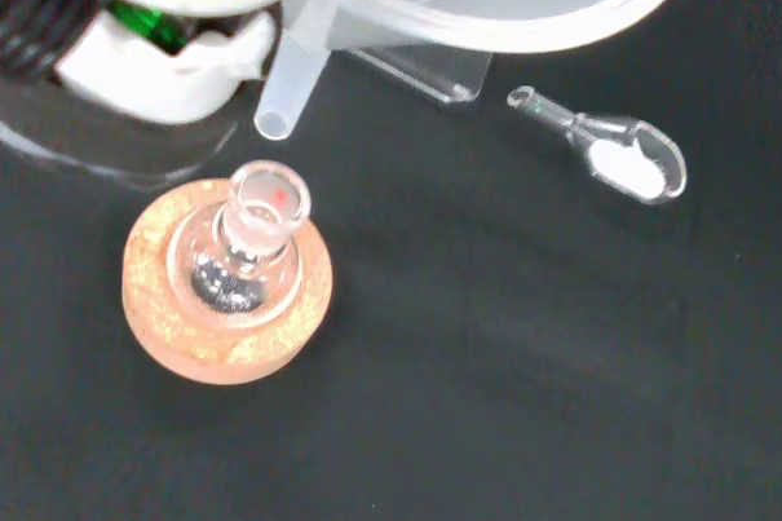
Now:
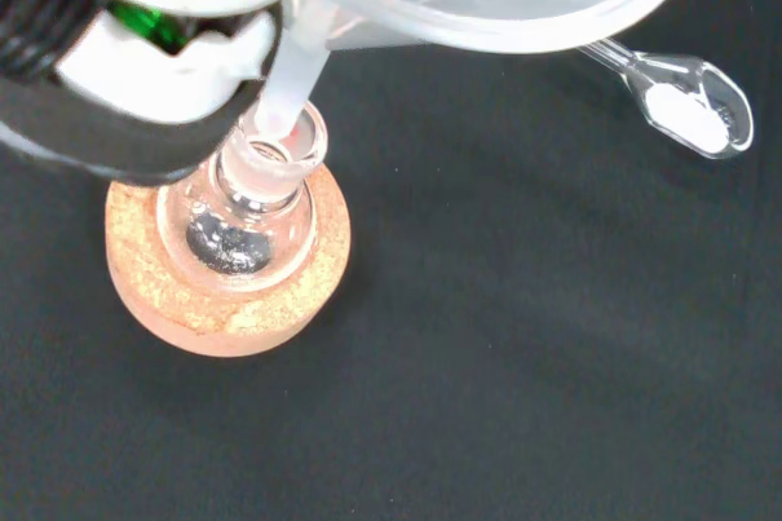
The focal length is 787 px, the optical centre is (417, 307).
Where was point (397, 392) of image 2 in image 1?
[376, 413]
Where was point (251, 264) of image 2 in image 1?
[247, 305]
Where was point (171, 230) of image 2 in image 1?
[179, 278]
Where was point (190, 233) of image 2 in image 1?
[195, 280]
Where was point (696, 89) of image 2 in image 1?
[632, 145]
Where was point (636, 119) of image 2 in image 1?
[581, 172]
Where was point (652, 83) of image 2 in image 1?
[594, 140]
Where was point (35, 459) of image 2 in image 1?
[65, 475]
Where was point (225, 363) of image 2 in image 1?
[226, 390]
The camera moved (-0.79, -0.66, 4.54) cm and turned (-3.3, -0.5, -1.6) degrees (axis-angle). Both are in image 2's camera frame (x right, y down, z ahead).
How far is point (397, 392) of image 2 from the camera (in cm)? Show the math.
Match in image 1: (376, 413)
Lens distortion: small
Without the rotation = (376, 413) rotated by (3.3, 0.5, 1.6) degrees = (381, 366)
Shift in y = 366 - 392 = -26 px
Pixels from centre = 366 - 307 = 59 px
Depth = (focal length * move down - pixels from centre * move ahead) / shift = (787 * (-0.66) - 59 * 4.54) / (-26) = (-519.42 - 267.86) / (-26) = -787.28 / (-26) = 30.3 cm
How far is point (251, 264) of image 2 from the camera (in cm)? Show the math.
Match in image 1: (247, 305)
Lens distortion: small
Without the rotation = (247, 305) rotated by (3.3, 0.5, 1.6) degrees = (255, 255)
Shift in y = 255 - 264 = -9 px, too small to triangulate
Estimated depth ~ 25.6 cm
